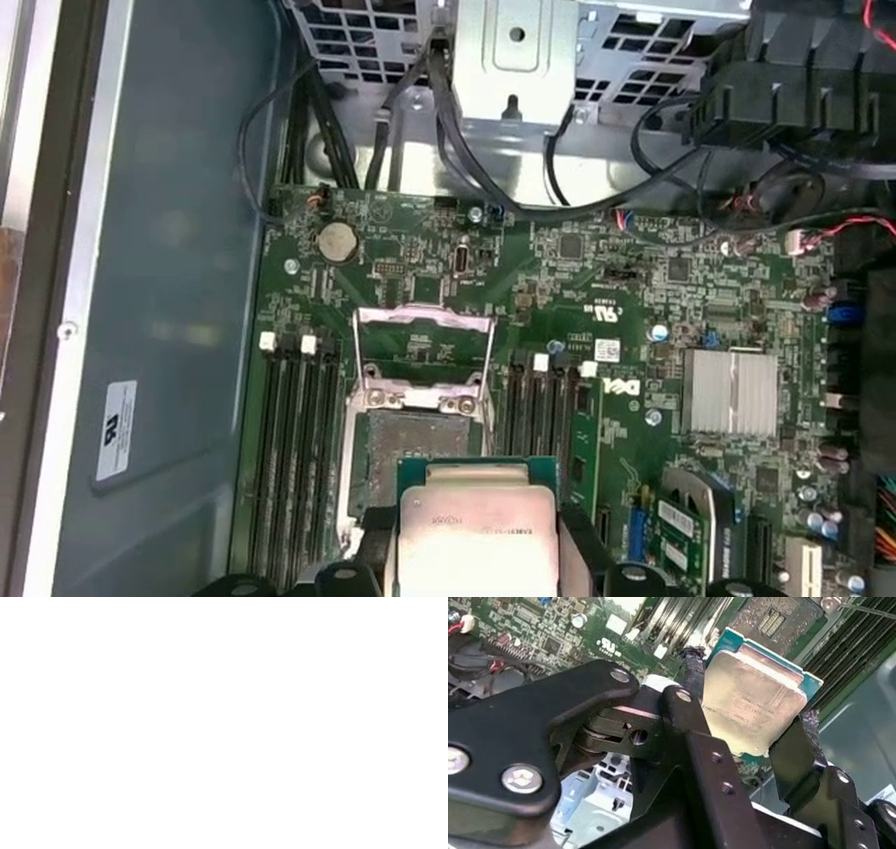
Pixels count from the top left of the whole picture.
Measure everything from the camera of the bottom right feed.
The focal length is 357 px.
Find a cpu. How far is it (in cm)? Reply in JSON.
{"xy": [756, 690], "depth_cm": 14.0}
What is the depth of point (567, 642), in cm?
28.0
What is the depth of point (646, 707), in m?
0.11
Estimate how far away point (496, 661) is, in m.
0.29
